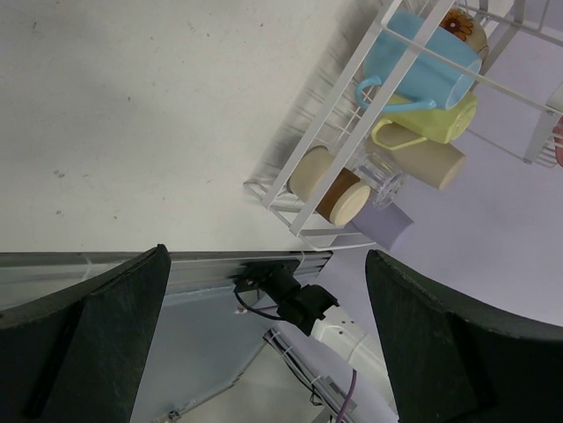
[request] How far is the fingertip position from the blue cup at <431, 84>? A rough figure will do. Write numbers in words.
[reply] Thirty-one centimetres
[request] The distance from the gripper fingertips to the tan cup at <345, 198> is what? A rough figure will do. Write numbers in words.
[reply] Twenty-seven centimetres
